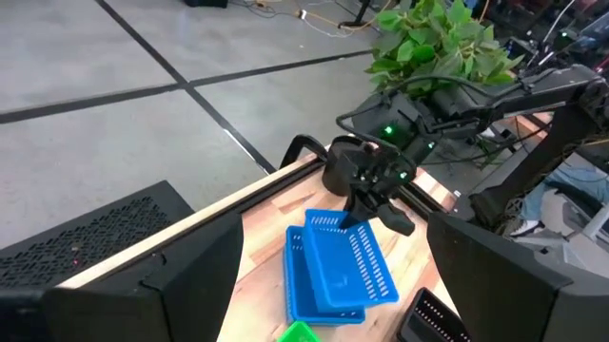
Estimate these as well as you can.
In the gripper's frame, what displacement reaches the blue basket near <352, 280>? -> 2.4 in right; 10.8 in down; 12.2 in forward
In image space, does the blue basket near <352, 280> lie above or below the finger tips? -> below
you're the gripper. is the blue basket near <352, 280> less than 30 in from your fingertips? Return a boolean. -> true
